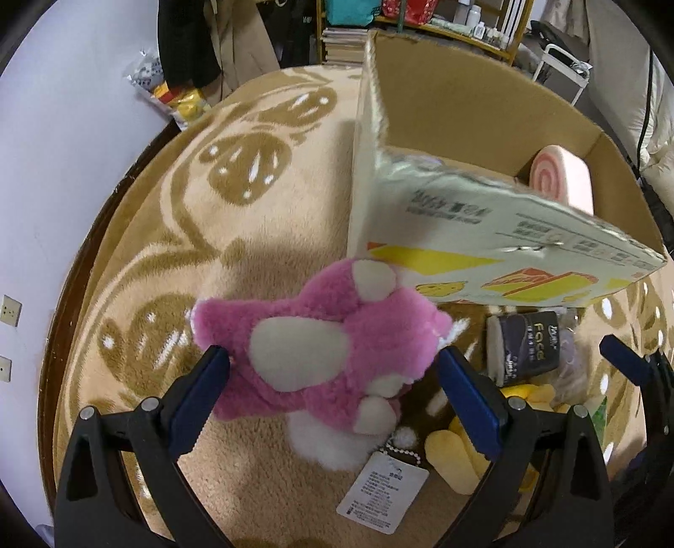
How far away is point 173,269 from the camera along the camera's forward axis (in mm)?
184

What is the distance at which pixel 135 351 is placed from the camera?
15.7 centimetres

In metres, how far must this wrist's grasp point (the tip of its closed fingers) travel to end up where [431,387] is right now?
0.074

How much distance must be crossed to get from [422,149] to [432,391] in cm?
19.9

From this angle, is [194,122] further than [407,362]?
Yes

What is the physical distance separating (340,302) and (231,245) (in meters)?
0.121

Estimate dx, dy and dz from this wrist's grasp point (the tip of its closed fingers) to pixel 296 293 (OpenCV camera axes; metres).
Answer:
(-0.024, -0.023, 0.037)

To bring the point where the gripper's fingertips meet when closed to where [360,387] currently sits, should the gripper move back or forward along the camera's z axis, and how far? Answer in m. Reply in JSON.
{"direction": "back", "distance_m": 0.033}

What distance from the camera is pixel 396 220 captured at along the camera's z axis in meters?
0.075

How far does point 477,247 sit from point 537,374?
131 millimetres

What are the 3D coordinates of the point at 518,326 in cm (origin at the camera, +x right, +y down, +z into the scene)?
(12.3, 3.4, 13.8)

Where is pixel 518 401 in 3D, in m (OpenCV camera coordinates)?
(0.062, 0.043, 0.063)

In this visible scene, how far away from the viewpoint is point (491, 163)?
0.204 m

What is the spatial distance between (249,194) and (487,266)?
0.619 ft

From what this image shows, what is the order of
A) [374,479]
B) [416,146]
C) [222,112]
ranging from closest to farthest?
[374,479]
[416,146]
[222,112]

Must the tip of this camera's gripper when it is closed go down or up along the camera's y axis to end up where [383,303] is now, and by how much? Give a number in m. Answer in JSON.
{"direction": "up", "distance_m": 0.024}

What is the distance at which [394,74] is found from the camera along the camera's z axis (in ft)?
0.464

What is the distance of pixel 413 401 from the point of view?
0.467 ft

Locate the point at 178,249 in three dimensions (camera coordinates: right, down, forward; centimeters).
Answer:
(-13.0, -2.2, 19.0)

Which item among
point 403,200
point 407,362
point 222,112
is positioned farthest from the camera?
point 222,112

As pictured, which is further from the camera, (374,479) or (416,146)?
(416,146)

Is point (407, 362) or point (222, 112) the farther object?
point (222, 112)

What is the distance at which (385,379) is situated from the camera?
0.096m

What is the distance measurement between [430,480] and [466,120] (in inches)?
10.66

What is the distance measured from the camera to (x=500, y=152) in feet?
0.616

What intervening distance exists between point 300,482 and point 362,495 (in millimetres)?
39

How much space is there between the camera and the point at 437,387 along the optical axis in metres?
0.146
